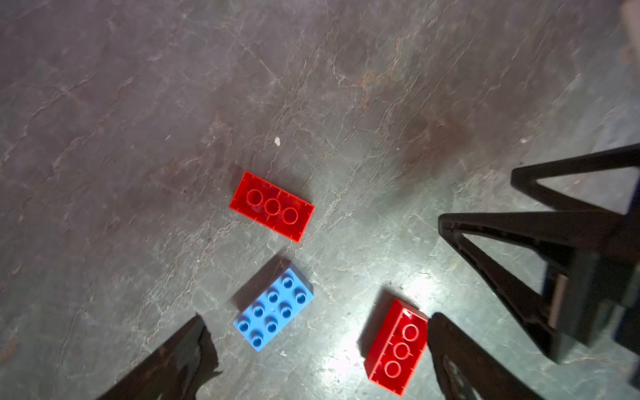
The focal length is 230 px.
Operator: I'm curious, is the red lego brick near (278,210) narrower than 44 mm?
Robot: Yes
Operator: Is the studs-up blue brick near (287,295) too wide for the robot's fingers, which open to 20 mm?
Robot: Yes
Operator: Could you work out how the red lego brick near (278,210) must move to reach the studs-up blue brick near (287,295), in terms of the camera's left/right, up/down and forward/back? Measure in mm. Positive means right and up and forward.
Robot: [7, -66, 3]
